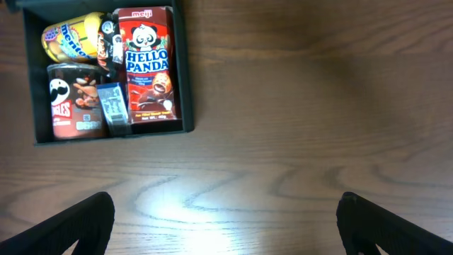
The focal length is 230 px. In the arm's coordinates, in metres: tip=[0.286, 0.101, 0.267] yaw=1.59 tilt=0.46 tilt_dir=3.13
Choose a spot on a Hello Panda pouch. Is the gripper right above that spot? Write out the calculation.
Hello Panda pouch: at (145, 21)
Spot straight below the gripper: (222, 152)
Gap right in the picture ≈ -0.095 m
Gap up in the picture ≈ 0.167 m
Picture right, in the arm's axes = (cos(yaw), sin(yaw)) = (cos(1.59), sin(1.59)) = (-0.019, 1.000)
Picture up, in the arm's axes = (-sin(yaw), cos(yaw)) = (-1.000, -0.019)
Move = gap right * picture right + gap up * picture up = -0.095 * (-0.019, 1.000) + 0.167 * (-1.000, -0.019) = (-0.165, -0.098) m
Target = tip + move = (0.286, 0.101) + (-0.165, -0.098) = (0.121, 0.003) m
Distance to move = sqrt((-0.165)^2 + (-0.098)^2) = 0.192 m
Lined up (within 0.02 m)? 0.192 >= 0.02, so no
